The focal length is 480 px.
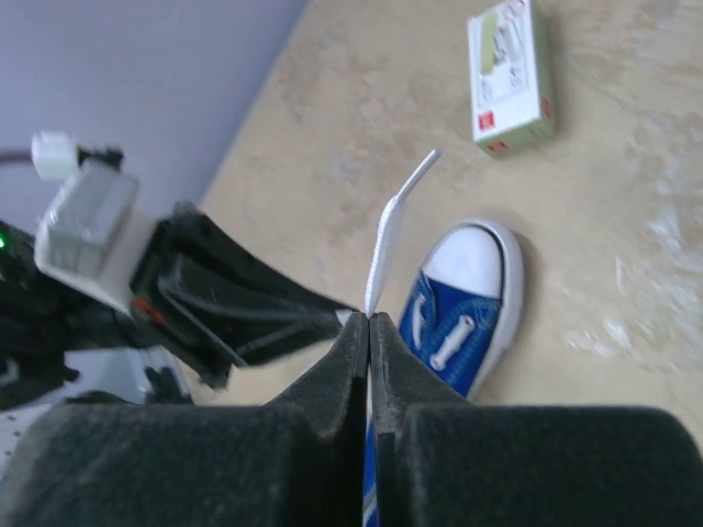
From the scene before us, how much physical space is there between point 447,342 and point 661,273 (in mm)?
142

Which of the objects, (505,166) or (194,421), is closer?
(194,421)

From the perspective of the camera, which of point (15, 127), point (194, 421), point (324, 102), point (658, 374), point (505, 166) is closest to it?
point (194, 421)

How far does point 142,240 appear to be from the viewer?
0.837 feet

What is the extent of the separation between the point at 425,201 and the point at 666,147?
0.19 m

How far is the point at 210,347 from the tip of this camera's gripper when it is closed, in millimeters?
178

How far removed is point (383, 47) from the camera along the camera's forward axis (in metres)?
0.51

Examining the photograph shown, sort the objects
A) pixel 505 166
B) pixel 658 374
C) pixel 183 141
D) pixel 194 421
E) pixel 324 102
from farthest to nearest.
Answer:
pixel 183 141
pixel 324 102
pixel 505 166
pixel 658 374
pixel 194 421

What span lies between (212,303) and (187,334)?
0.03 m

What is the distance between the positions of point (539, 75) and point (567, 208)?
9.9 cm

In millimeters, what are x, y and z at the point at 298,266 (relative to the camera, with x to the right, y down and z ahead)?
(-59, 3, 534)

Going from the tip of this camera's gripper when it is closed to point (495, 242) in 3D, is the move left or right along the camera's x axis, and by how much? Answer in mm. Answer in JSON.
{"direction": "right", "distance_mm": 96}

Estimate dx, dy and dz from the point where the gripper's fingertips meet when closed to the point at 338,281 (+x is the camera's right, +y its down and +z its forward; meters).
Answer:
(-0.018, 0.001, 0.335)

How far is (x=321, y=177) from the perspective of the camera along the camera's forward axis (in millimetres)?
539

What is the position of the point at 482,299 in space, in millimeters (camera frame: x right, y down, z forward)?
(91, 25, 325)

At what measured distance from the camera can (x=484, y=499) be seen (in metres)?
0.03

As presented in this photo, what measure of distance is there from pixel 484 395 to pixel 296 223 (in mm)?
296

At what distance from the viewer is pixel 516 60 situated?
0.35 metres

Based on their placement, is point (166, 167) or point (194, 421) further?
point (166, 167)

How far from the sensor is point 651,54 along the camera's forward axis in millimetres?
319

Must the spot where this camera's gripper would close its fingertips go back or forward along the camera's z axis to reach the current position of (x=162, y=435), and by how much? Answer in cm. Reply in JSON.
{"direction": "back", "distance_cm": 11.6}

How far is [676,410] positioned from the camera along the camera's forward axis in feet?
0.88

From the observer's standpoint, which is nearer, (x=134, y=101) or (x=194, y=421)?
(x=194, y=421)

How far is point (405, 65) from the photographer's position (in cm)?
48.2

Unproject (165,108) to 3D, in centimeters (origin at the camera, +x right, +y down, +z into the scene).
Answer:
(-25.7, -21.5, 67.3)

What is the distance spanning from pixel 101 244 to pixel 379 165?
0.31 m

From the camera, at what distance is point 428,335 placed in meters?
0.35
